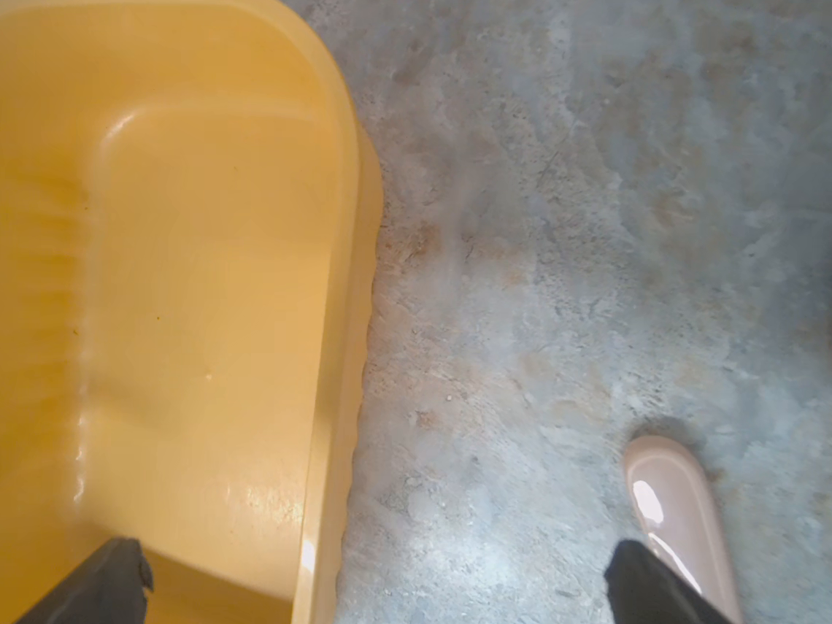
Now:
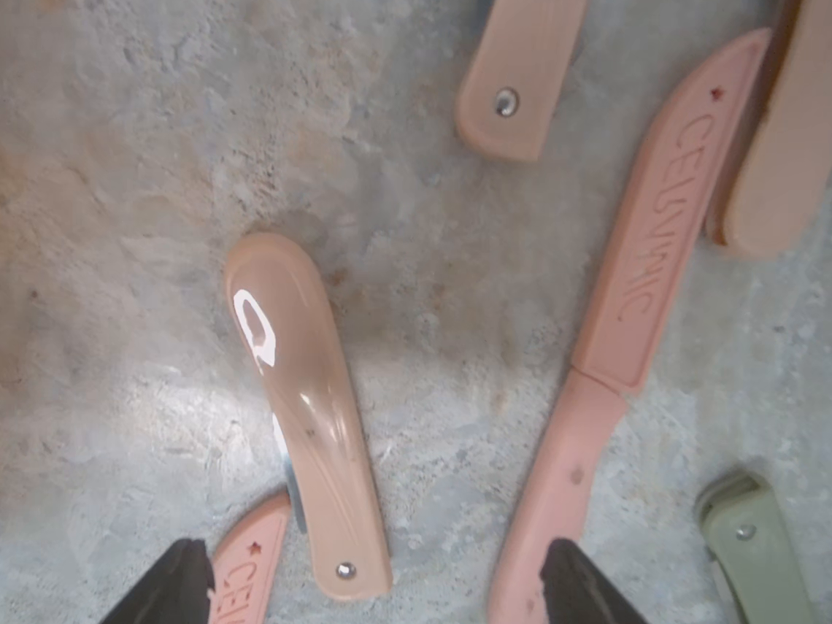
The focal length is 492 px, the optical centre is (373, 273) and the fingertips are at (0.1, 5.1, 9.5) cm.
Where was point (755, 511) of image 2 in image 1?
out of view
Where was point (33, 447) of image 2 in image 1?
[459, 565]
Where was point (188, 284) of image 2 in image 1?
[586, 464]
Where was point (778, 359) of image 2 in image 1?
out of view
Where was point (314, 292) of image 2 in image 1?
[699, 487]
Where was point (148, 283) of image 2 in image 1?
[556, 460]
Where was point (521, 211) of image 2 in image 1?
out of view
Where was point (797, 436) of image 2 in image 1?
out of view
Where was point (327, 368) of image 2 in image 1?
[709, 552]
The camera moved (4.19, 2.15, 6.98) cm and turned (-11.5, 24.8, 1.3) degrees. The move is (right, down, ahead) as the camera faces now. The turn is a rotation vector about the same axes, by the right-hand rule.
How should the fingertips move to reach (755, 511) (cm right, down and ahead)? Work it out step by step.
Match in image 1: out of view, so can't triangulate
Depth by eye ≈ 14.2 cm
Right of the camera ≈ 11.1 cm
Down from the camera ≈ 6.4 cm
From the fingertips = (right, down, depth) - fingertips = (11.1, 6.4, 14.2) - (0.1, 5.1, 9.5) = (11.0, 1.3, 4.7) cm
Between the fingers? no
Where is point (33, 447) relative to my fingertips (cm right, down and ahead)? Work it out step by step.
Match in image 1: (459, 565)
Lens distortion: small
With the camera's turn undone = (459, 565) rotated by (11.5, -24.8, -1.3) degrees = (249, 447)
Disparity in x = 249 - 33 = 216 px
Pixels from centre = 249 - 373 = -124 px
Depth = (focal length * move right - pixels from centre * move ahead) / disparity = (492 * 4.19 - (-124) * 6.98) / 216 = (2061.48 - (-865.52)) / 216 = 2927 / 216 = 13.6 cm
Right of the camera ≈ -9.4 cm
Down from the camera ≈ 4.4 cm
From the fingertips = (right, down, depth) - fingertips = (-9.4, 4.4, 13.6) - (0.1, 5.1, 9.5) = (-9.5, -0.7, 4.1) cm
Between the fingers? no
